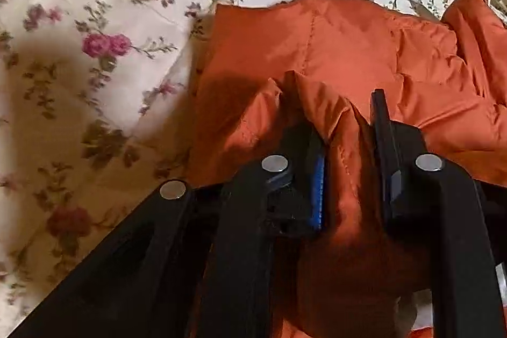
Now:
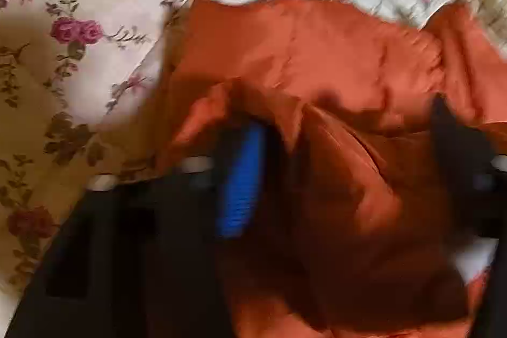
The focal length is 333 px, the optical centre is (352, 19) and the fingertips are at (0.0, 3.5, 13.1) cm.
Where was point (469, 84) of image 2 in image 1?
[487, 71]
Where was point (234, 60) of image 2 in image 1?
[257, 60]
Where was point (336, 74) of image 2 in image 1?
[355, 67]
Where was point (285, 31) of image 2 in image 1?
[304, 30]
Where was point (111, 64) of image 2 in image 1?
[141, 72]
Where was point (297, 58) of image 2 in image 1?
[316, 54]
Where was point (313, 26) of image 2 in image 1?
[330, 23]
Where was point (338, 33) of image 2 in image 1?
[355, 29]
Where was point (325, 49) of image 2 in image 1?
[343, 44]
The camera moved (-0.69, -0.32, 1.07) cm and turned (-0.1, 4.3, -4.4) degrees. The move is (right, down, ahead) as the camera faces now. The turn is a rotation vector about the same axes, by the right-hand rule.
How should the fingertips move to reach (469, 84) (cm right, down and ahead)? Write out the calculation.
Match in image 1: (487, 71)
Lens distortion: too large to triangulate
Depth by eye ≈ 27.7 cm
Right of the camera ≈ 10.3 cm
Down from the camera ≈ 5.7 cm
From the fingertips = (right, down, depth) - fingertips = (10.3, 5.7, 27.7) - (0.0, 3.5, 13.1) = (10.3, 2.2, 14.6) cm
Is that point where the fingertips would close? no
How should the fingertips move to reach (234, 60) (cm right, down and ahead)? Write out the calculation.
Match in image 1: (257, 60)
Lens distortion: small
Corrected for the turn = (257, 60) rotated by (0.1, -4.3, 4.4) degrees = (226, 52)
Disparity in x = 226 - 234 = -8 px, too small to triangulate
Depth by eye ≈ 15.3 cm
Right of the camera ≈ -5.7 cm
Down from the camera ≈ 2.0 cm
From the fingertips = (right, down, depth) - fingertips = (-5.7, 2.0, 15.3) - (0.0, 3.5, 13.1) = (-5.7, -1.5, 2.2) cm
Is that point where the fingertips would close? no
